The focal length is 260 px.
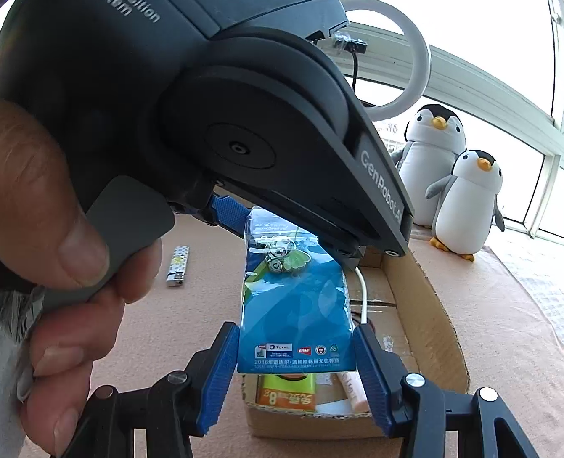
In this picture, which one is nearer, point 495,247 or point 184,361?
point 184,361

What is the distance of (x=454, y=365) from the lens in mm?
156

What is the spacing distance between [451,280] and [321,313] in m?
0.345

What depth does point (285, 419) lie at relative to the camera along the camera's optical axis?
124 millimetres

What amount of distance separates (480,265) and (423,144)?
0.282 m

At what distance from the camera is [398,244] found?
8.8cm

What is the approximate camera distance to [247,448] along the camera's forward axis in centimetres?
14.1

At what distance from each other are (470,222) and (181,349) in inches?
19.40

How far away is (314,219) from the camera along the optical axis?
0.102m

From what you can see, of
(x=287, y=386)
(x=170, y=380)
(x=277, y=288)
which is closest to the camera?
(x=170, y=380)

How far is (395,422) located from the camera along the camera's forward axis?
0.179 ft

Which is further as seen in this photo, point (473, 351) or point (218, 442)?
point (473, 351)

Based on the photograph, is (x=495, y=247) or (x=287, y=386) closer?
(x=287, y=386)

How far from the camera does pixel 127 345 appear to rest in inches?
8.41

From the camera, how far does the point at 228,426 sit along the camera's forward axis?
15.7cm

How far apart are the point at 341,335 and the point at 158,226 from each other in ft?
0.306

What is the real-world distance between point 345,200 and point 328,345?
0.240 ft

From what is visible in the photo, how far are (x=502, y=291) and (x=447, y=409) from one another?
437 mm

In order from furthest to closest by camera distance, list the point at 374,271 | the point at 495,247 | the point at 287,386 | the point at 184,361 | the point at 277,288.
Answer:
the point at 495,247
the point at 374,271
the point at 184,361
the point at 287,386
the point at 277,288

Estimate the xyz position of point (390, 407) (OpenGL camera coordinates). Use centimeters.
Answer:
(3.3, -5.4, -6.0)

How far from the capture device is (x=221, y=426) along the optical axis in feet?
0.512

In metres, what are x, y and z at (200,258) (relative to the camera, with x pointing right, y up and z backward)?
(-0.118, -0.040, -0.363)

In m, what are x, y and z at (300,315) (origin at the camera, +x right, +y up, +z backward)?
(0.009, -0.042, -0.121)
